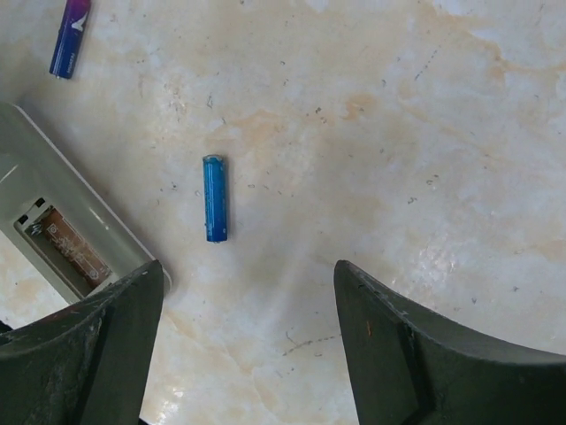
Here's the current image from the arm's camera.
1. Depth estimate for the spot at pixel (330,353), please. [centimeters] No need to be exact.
19 cm
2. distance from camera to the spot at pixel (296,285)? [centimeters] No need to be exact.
19 cm
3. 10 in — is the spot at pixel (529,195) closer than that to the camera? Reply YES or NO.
YES
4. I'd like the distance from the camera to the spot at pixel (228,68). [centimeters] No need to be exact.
19 cm
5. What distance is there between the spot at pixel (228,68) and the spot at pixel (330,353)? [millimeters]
151 mm
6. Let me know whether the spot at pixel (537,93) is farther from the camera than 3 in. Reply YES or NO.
YES
